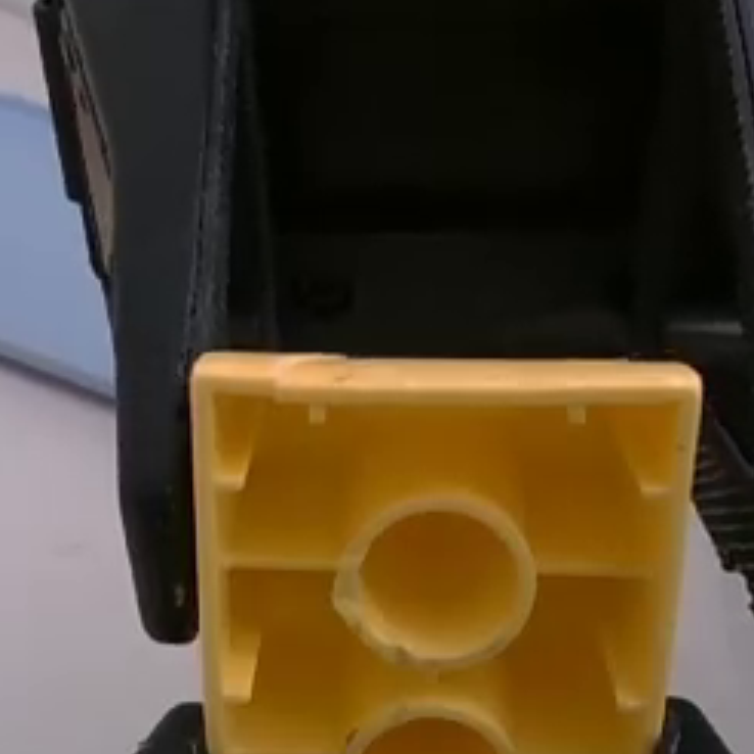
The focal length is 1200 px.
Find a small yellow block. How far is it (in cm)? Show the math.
Position in the image: (442, 544)
Edge pixels: (206, 659), (665, 670)
Span in the image = √((665 - 206)² + (670 - 659)²) = 459 px
Real span ≈ 3.2 cm
Depth = focal length · real span / span in the image = 1200 · 3.2 / 459 = 8.4 cm
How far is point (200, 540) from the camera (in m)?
0.080
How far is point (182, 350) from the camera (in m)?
0.089
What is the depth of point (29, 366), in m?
0.558
